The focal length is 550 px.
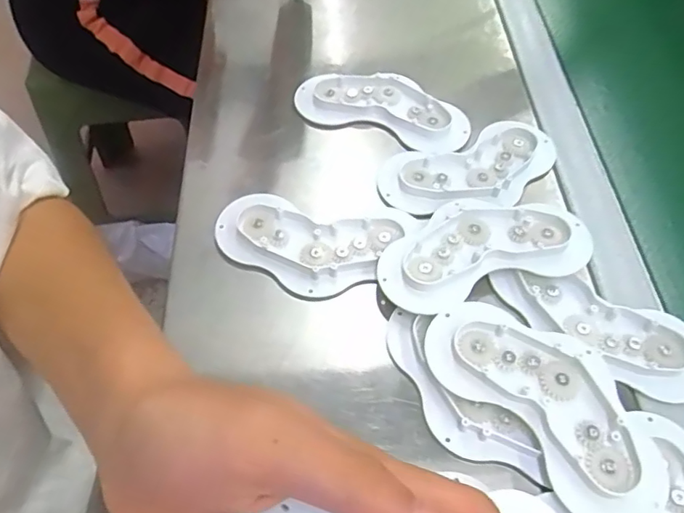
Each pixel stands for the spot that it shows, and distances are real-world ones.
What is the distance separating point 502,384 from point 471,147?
200mm

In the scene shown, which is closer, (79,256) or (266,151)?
(79,256)

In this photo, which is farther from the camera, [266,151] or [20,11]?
[20,11]

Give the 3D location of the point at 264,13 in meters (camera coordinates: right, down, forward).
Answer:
(-0.078, -0.245, 0.556)

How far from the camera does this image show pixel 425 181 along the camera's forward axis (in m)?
0.426

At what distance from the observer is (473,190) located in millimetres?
414

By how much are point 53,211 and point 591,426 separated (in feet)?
1.083

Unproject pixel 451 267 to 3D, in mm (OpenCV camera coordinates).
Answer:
(73, 7, 366)

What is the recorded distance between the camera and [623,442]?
0.304 meters

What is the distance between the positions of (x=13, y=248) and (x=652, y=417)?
375 millimetres

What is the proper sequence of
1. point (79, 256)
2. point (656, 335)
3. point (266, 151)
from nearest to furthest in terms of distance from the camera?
point (79, 256)
point (656, 335)
point (266, 151)

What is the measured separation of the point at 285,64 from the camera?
0.517 metres

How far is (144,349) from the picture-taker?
207mm

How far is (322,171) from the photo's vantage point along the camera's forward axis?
439 millimetres

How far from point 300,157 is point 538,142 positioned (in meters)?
0.191

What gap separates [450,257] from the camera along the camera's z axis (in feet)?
1.219

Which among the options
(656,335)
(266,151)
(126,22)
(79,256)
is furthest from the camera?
(126,22)

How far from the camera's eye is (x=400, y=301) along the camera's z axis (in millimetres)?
361

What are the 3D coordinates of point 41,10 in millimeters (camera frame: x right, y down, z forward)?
(-418, -342, 765)

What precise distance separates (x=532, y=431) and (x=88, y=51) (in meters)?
0.777

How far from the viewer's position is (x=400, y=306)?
36.0 centimetres

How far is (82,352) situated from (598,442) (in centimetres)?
26.8

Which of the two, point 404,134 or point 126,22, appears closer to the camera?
point 404,134
